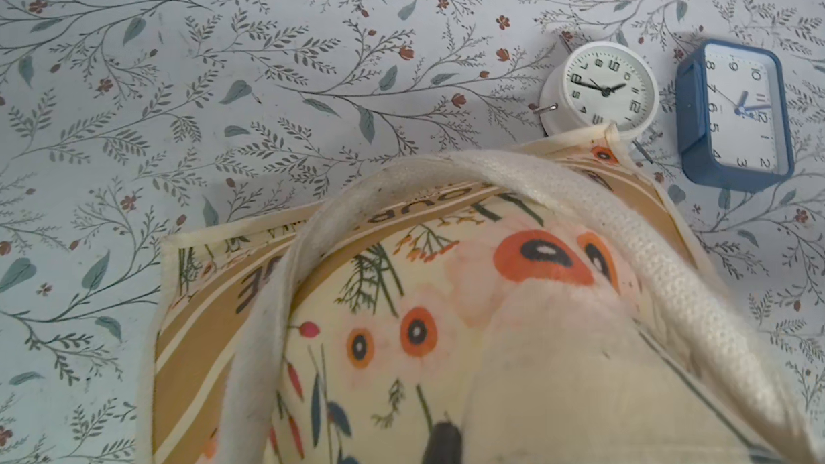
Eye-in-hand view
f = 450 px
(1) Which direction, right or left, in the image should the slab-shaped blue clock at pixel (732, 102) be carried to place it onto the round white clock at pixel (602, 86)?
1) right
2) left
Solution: 2
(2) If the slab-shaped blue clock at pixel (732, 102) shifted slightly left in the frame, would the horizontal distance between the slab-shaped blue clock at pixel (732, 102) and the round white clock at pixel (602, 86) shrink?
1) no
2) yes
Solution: 2
